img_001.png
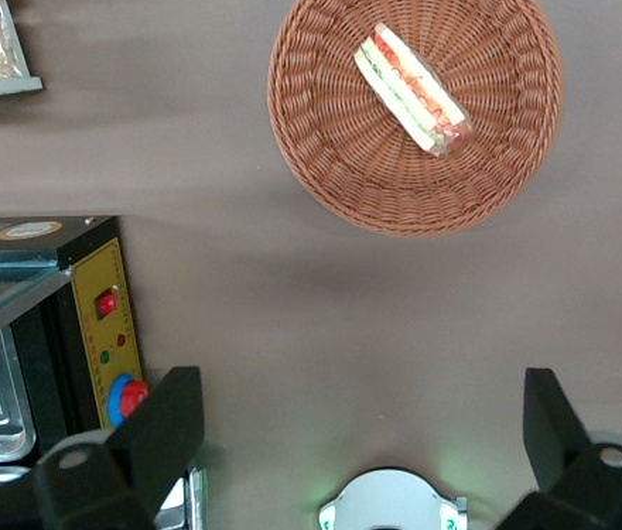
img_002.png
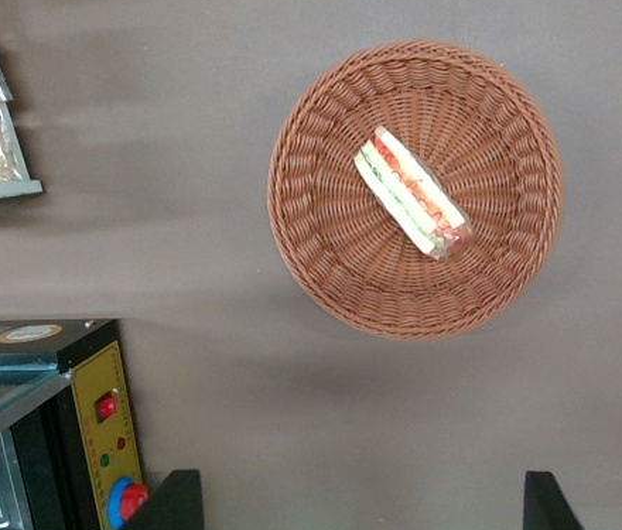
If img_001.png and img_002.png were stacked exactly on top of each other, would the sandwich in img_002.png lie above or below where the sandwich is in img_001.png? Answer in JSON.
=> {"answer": "below"}
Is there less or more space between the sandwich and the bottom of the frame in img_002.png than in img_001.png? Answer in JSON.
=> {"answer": "less"}
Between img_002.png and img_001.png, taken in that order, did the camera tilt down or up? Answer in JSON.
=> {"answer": "down"}
